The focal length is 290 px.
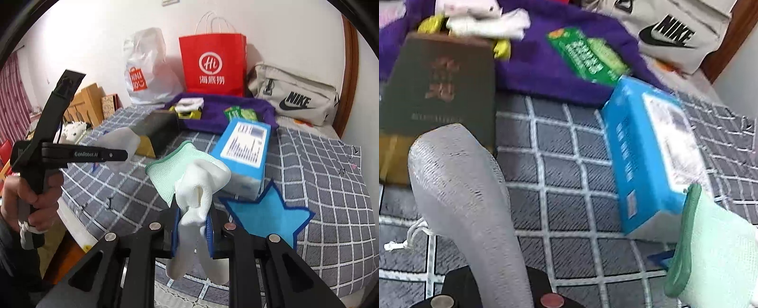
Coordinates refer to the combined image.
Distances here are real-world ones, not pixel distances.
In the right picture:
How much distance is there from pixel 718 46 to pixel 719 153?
0.28 meters

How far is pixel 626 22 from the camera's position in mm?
474

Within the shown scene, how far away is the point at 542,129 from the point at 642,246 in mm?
145

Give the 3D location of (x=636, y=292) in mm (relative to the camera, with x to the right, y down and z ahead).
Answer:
(62, 111, 219)

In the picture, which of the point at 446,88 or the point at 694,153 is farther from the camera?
the point at 694,153

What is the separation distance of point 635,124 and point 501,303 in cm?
22.0

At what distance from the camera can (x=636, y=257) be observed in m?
0.24

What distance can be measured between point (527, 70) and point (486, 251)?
229mm

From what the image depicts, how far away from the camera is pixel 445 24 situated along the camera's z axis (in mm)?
271

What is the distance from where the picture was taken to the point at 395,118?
147mm

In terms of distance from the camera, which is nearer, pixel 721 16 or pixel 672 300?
pixel 672 300

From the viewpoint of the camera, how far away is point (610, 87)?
319mm

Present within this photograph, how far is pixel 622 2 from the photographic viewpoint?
0.46 m

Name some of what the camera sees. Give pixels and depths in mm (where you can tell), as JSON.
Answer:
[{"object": "green packet", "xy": [588, 56], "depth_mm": 376}, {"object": "beige Nike bag", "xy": [659, 18], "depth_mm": 471}, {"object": "purple fleece", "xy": [546, 70]}, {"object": "grey sock", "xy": [466, 203], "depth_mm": 78}, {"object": "blue tissue pack", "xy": [650, 151], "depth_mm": 244}, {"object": "dark green box", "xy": [437, 99], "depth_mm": 168}]

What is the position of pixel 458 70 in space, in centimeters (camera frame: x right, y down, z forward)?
(-7.6, -6.1, 19.2)

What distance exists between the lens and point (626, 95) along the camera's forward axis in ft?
0.94

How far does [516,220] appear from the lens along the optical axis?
0.693 ft

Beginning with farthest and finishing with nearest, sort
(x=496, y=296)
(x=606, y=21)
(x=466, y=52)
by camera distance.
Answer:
(x=606, y=21) > (x=466, y=52) > (x=496, y=296)
